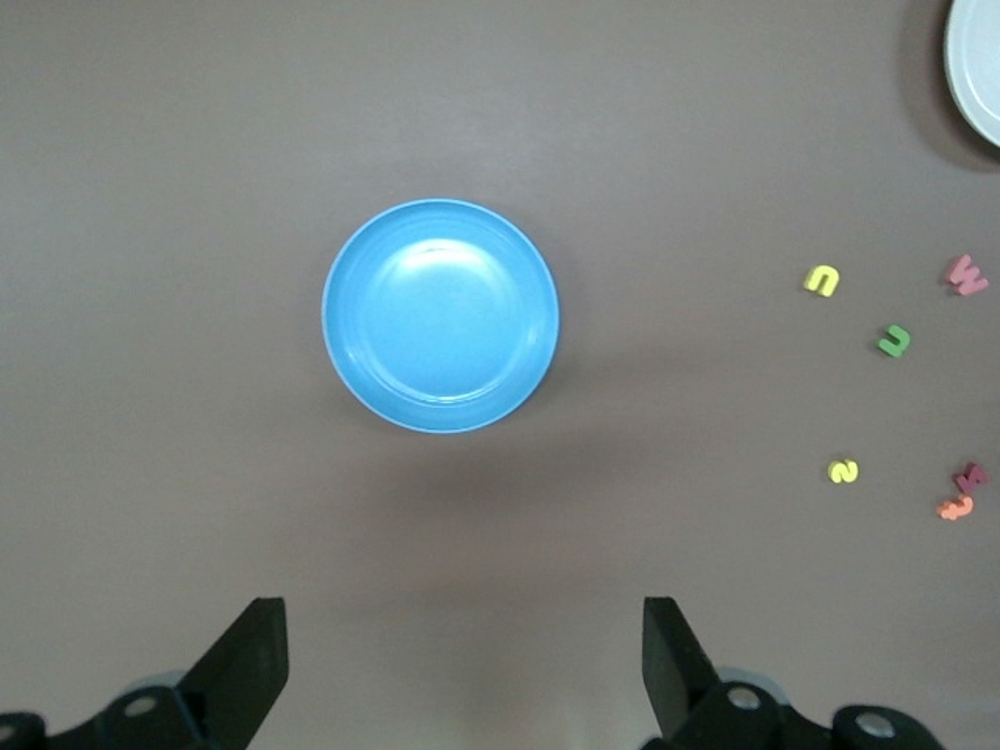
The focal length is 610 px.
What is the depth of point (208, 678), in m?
0.114
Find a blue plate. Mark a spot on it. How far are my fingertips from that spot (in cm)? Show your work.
Where the fingertips would meet: pixel (466, 610), depth ≈ 16.4 cm
Blue plate: pixel (441, 313), depth ≈ 52.4 cm
Forward = object depth − fingertip depth = 52.4 − 16.4 = 36.0 cm
Right of the fingertips ≈ -4.4 cm
Down from the fingertips ≈ -12.2 cm
Total distance = √(forward² + right² + down²) = √(36.0² + (-4.4)² + (-12.2)²) = 38.3 cm
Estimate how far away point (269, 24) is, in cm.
47.6
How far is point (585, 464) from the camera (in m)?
0.562
